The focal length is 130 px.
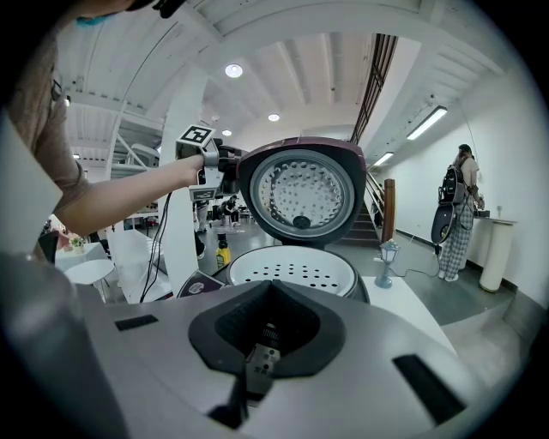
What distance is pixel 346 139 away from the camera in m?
5.92

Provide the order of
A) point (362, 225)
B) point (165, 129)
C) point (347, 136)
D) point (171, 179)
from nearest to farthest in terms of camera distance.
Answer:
point (171, 179) → point (165, 129) → point (362, 225) → point (347, 136)

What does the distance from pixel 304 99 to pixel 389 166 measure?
533.0 cm

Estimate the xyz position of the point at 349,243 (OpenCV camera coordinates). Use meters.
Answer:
(1.479, 0.520, 2.294)

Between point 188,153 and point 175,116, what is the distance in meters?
1.24

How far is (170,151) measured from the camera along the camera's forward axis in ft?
2.88

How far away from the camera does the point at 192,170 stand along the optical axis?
0.22 meters

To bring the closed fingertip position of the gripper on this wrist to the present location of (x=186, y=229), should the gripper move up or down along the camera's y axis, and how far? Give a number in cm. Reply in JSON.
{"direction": "down", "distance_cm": 5.9}

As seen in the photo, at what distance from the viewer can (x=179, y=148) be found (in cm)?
21.6

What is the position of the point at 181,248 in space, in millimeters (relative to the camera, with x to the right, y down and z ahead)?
(-853, 286, 1036)

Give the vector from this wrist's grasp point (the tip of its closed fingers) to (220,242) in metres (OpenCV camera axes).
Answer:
(-0.202, 0.046, 0.380)

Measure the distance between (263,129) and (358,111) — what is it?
17.187ft

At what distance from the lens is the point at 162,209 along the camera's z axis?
36.20 inches

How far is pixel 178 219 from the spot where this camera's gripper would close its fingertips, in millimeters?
1226

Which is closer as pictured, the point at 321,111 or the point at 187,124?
the point at 187,124

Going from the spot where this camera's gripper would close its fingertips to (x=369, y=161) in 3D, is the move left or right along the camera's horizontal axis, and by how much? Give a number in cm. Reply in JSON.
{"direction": "right", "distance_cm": 346.6}

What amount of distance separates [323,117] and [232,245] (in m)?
7.29

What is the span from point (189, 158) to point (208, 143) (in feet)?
0.16

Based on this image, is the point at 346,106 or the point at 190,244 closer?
the point at 190,244

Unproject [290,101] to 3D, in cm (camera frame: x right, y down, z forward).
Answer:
(87.4, -608.3, 543.9)

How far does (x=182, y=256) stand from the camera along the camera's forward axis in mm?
1045

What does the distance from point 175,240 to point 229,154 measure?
112.3 cm

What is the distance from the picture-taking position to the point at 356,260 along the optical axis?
5.473ft

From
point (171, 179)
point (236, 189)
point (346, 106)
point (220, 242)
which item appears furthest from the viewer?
point (346, 106)

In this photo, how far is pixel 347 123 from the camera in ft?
16.62

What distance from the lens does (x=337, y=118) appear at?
5223 mm

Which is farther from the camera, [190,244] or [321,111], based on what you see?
[321,111]
